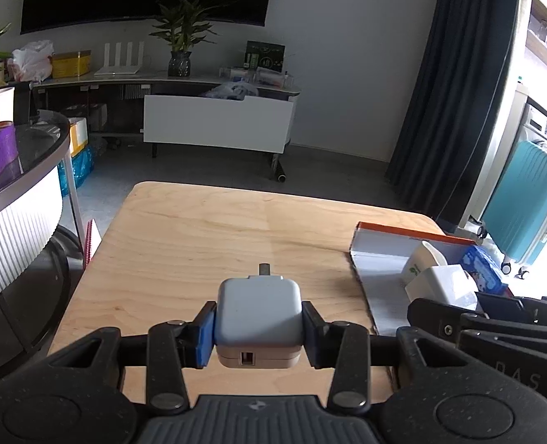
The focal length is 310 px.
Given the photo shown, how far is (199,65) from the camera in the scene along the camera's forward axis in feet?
4.027

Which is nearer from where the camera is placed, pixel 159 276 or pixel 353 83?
pixel 159 276

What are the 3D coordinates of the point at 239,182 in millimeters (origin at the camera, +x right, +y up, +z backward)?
(-137, 161, -1239)

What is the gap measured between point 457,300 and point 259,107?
0.999 meters

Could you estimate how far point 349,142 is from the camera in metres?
1.521

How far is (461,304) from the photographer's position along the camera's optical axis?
161mm

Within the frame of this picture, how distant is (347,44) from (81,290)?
1416 millimetres

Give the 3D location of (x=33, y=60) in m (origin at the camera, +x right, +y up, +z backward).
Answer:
(-0.985, 0.710, -0.873)

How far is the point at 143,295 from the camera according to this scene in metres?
0.262

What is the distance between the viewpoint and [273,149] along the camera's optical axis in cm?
113.5

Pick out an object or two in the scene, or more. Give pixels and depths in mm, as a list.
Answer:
- teal suitcase (525, 201): 983 mm
- wooden table (219, 238): 359 mm
- small white square charger (258, 314): 126 mm

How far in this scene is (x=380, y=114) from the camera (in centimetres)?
143.6

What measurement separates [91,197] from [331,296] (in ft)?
3.265

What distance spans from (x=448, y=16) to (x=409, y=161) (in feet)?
2.443

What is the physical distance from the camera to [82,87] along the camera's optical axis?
3.218 feet

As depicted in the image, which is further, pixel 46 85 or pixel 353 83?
pixel 353 83

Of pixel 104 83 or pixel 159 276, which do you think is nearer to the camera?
pixel 159 276

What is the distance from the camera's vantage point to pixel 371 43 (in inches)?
48.27
